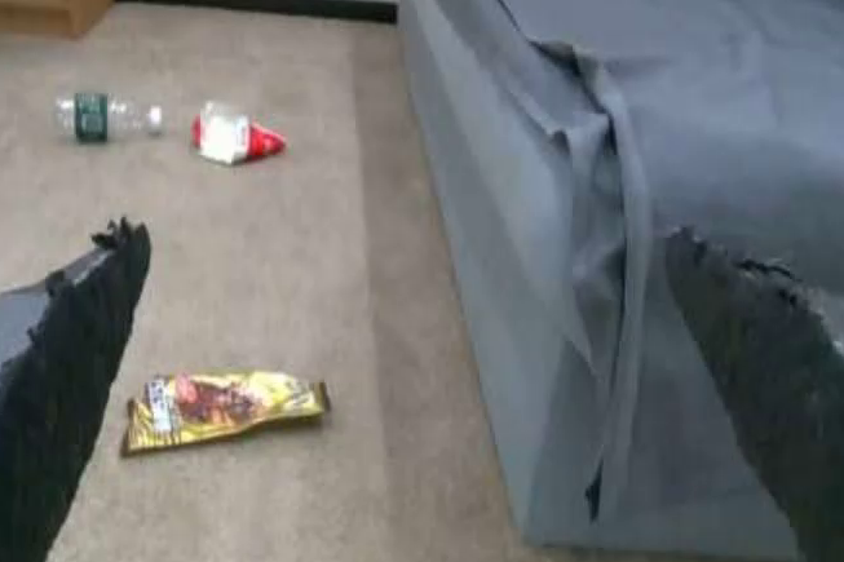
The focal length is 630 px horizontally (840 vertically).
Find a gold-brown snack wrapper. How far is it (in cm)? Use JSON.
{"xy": [181, 407], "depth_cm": 63.6}
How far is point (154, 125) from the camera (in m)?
1.130
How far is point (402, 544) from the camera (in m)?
0.554
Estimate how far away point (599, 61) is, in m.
0.454
